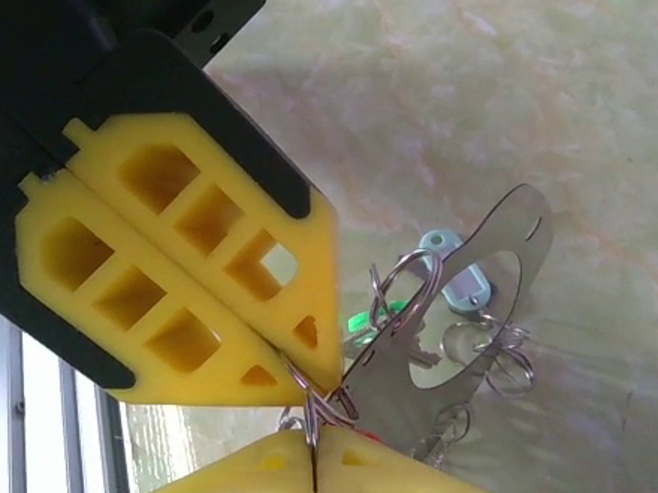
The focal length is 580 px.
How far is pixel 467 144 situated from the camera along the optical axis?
13.26 inches

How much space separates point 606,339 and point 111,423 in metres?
0.24

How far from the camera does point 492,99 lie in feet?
1.15

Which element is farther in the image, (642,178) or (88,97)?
(642,178)

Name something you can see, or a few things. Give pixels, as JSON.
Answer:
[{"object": "keyring", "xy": [536, 226]}]

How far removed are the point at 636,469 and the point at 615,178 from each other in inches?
5.77

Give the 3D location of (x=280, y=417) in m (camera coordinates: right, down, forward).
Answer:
(-0.023, 0.081, 0.277)

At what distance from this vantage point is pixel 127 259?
0.308 feet

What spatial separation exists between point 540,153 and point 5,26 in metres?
0.29

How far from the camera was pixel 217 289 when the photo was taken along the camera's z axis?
0.320 feet

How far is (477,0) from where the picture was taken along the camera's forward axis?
0.39 metres

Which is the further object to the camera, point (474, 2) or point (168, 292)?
point (474, 2)

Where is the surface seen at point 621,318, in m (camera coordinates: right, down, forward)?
(0.137, 0.034, 0.279)

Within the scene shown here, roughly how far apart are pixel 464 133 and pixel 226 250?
0.887 ft

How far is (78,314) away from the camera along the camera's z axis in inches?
3.72

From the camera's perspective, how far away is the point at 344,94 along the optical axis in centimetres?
36.8

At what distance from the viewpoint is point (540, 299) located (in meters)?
0.29

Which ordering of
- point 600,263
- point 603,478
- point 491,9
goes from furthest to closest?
1. point 491,9
2. point 600,263
3. point 603,478
